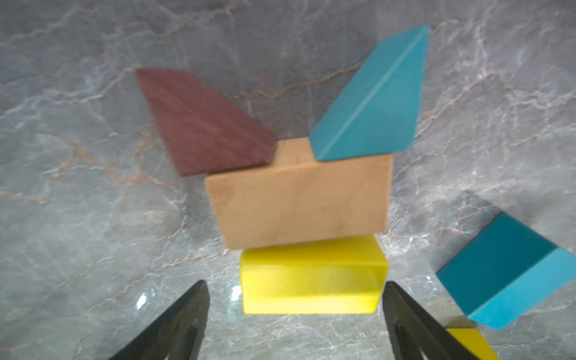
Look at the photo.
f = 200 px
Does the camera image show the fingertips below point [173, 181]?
Yes.
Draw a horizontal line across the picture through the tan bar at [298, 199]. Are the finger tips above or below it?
In the picture, the finger tips are below the tan bar at [298, 199].
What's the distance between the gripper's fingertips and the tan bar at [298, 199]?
The tan bar at [298, 199] sits 0.055 metres from the gripper's fingertips.
